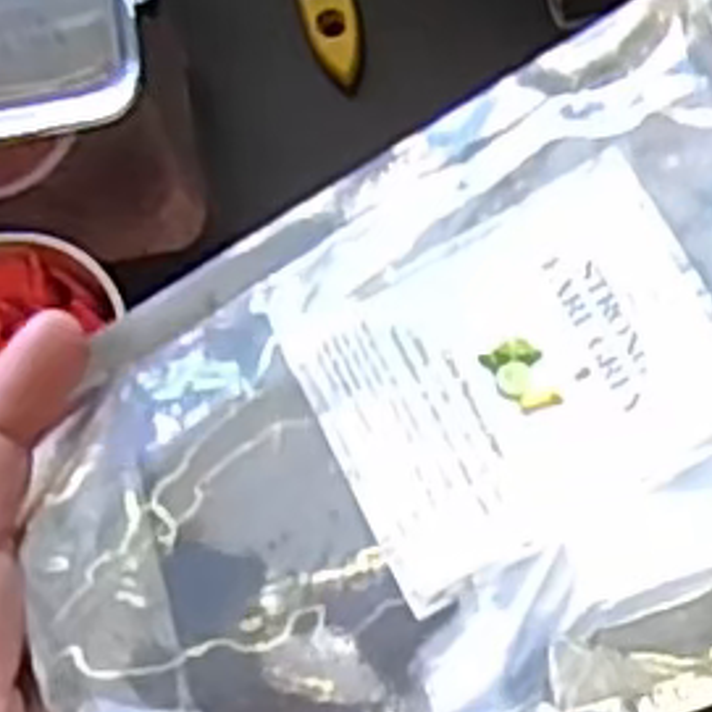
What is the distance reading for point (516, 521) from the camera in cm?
25.4

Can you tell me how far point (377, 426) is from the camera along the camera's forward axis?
26.7 cm

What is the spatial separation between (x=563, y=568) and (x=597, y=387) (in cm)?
4.5

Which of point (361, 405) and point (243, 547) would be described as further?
point (243, 547)

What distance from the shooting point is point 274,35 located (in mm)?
662

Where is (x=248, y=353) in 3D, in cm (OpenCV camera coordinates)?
(-2.0, 0.0, 28.1)

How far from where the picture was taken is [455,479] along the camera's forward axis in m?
0.259

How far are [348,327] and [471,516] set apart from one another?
0.043 meters

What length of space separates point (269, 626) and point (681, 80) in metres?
0.133

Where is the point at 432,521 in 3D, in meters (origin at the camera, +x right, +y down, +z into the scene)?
(0.013, 0.029, 0.258)

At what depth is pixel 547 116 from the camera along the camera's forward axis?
0.284 metres

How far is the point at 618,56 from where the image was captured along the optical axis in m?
0.279

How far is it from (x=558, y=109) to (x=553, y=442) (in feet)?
0.224

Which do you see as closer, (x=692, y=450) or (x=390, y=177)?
(x=692, y=450)

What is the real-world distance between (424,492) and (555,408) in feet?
0.089

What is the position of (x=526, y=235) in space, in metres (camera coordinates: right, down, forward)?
(0.031, -0.022, 0.271)

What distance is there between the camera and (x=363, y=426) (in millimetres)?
267

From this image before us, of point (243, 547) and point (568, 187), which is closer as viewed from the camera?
point (568, 187)

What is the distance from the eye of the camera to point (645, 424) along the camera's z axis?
0.253 meters

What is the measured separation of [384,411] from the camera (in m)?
0.267

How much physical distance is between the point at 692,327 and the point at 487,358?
37 mm
